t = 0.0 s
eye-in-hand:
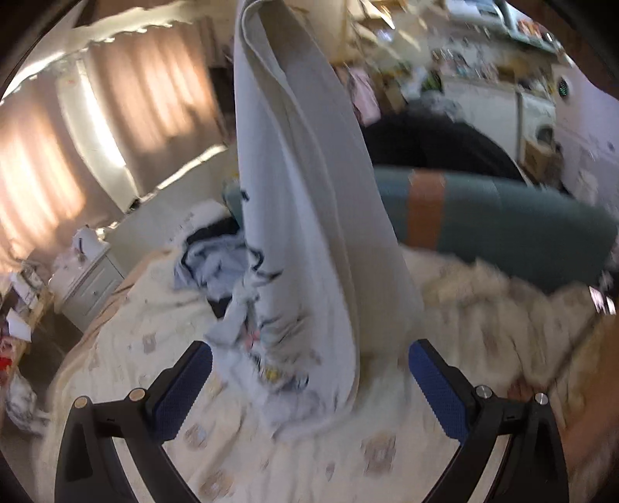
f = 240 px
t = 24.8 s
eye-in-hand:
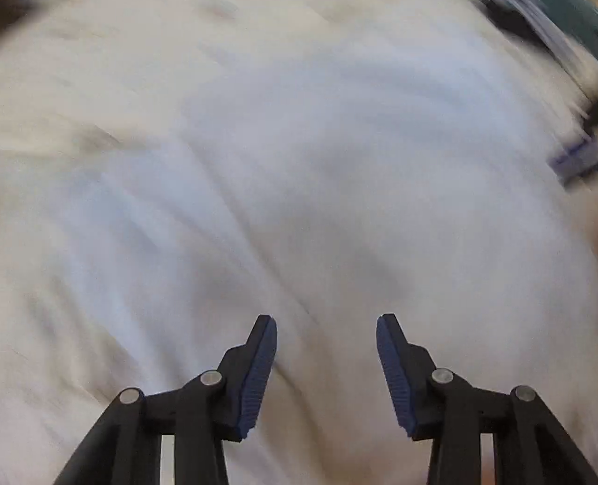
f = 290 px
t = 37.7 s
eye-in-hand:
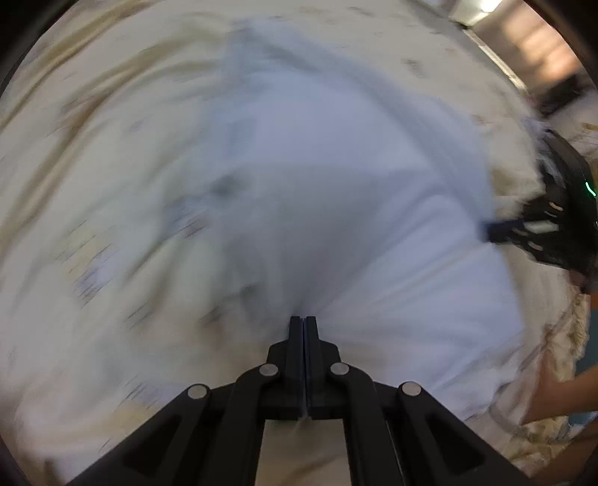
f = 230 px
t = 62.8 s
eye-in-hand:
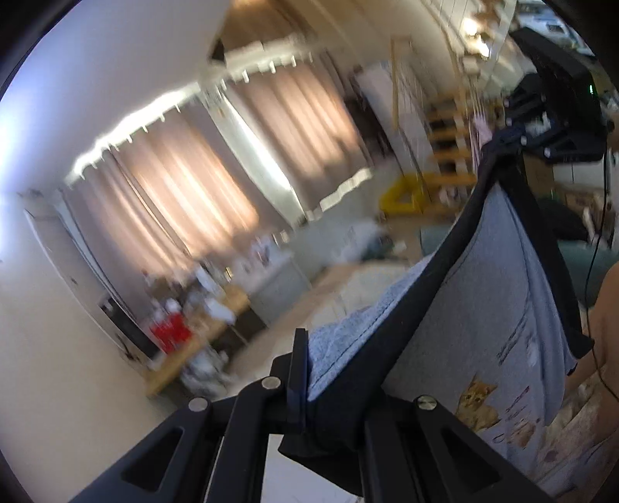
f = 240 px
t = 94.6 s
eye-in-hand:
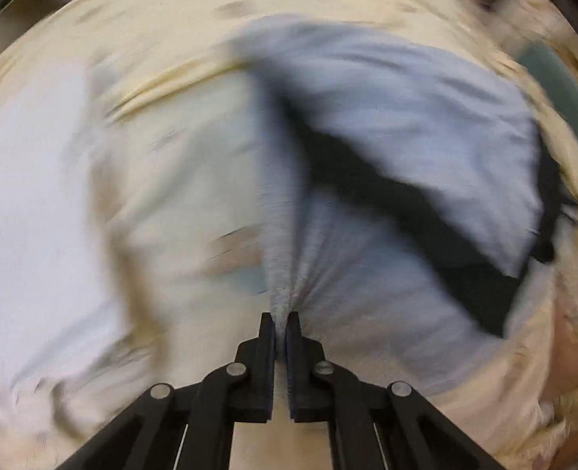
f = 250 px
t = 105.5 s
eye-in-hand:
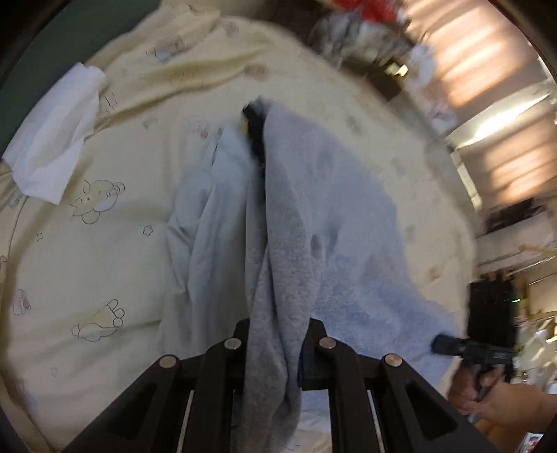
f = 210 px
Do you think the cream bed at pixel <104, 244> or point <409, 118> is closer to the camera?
The cream bed at pixel <104, 244>

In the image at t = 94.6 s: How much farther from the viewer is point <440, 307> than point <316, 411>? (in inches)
3.1 inches

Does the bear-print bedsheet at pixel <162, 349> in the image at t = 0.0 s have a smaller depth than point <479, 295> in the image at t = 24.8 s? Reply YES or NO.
NO

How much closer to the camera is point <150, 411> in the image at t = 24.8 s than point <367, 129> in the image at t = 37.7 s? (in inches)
3.2 inches

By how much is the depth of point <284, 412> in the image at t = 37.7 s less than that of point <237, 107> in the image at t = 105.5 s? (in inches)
6.9 inches

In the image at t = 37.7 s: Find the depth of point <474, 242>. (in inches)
5.4 inches

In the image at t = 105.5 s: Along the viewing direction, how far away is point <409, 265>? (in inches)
16.1 inches

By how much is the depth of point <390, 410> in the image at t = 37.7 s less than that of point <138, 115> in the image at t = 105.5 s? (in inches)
3.7 inches

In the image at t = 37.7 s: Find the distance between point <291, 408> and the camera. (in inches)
2.8 inches

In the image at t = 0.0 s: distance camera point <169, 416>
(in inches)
2.6 inches

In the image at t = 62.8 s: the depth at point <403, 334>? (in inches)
3.2 inches

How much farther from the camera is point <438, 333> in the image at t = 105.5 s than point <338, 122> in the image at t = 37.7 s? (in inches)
1.9 inches

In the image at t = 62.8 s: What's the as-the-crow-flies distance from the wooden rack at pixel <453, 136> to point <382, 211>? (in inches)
45.6 inches

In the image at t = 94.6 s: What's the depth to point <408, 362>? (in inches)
5.1 inches

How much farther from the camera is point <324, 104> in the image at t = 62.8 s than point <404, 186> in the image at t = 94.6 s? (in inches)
78.1 inches

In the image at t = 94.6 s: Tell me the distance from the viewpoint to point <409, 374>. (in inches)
5.0 inches

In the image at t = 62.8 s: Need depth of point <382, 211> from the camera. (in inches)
98.9 inches

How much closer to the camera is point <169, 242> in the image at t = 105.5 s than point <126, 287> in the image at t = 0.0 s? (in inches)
23.2 inches

